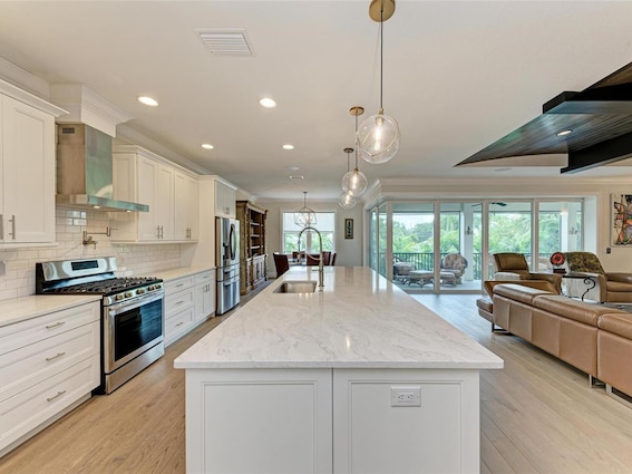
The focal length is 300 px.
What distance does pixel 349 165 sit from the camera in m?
5.05

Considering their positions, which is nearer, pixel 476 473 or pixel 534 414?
pixel 476 473

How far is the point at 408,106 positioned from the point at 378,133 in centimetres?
124

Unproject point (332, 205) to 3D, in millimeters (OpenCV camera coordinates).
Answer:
(584, -1027, 9797)

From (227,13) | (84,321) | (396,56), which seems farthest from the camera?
(84,321)

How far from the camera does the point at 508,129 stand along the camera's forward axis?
3317mm

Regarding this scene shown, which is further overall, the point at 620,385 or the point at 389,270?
the point at 389,270

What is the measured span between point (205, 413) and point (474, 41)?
8.25 ft

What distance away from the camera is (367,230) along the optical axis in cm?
915

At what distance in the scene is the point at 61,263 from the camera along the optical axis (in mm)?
2731

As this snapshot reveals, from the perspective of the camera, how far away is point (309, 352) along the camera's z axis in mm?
1246

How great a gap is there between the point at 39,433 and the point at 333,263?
7.52 meters

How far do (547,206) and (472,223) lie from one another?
1.63 metres

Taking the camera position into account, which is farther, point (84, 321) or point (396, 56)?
point (84, 321)

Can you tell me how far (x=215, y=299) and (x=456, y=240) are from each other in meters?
5.44

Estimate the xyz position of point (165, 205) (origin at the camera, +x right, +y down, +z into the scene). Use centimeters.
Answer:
(-197, -41, 402)

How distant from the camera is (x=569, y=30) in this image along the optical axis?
1.72 m

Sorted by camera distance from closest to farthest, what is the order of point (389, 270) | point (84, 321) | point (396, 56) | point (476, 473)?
point (476, 473) → point (396, 56) → point (84, 321) → point (389, 270)

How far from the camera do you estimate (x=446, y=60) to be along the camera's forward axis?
2.06 metres

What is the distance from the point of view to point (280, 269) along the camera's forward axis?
27.6 feet

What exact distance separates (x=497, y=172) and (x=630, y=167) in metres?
2.21

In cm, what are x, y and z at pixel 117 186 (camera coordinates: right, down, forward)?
(-219, -56, 340)

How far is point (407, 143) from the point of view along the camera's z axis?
12.8ft
